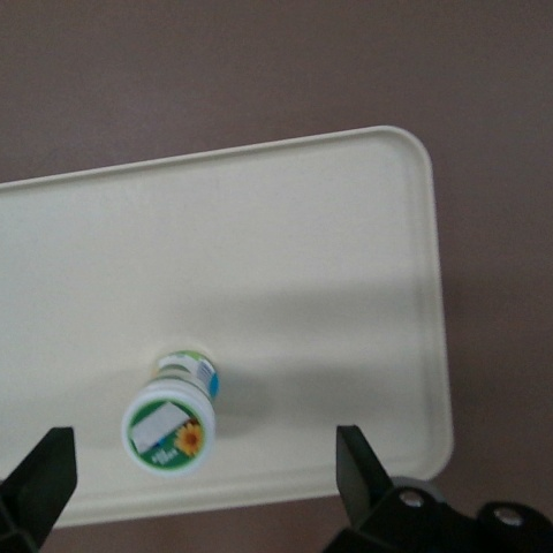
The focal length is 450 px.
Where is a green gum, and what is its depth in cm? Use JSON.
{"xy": [169, 424], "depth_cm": 25.2}
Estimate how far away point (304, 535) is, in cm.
35.7
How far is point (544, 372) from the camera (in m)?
0.335
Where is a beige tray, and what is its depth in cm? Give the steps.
Position in the image: (207, 252)
Endpoints: (158, 161), (211, 509)
Span in the image = √((211 - 158)² + (509 - 161)²) = 352 px
Actual span ≈ 27.3 cm
Depth = focal length × actual span / span in the image = 450 × 27.3 / 352 = 34.9 cm
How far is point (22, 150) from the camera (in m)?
0.321
